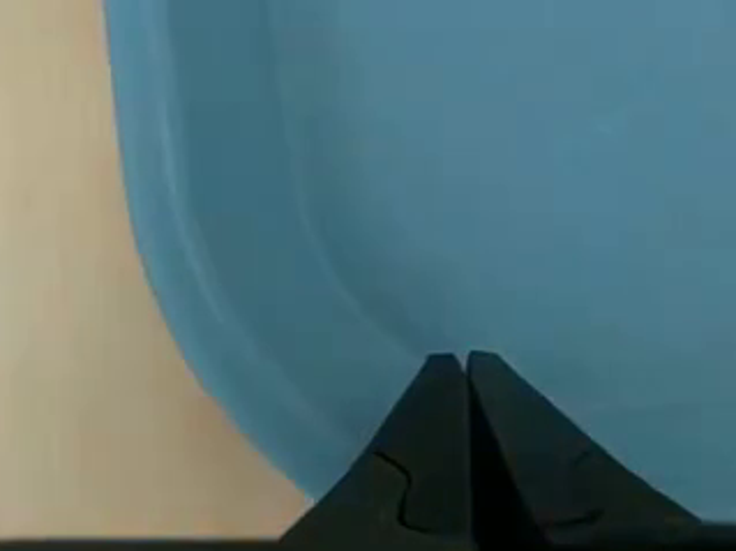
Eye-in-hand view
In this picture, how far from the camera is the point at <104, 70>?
approximately 4.8 inches
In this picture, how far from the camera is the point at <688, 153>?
approximately 4.5 inches
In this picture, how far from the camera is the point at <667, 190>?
approximately 4.5 inches
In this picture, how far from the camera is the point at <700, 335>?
approximately 4.5 inches
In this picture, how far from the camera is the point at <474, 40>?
approximately 4.7 inches
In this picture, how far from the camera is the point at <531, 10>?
approximately 4.6 inches
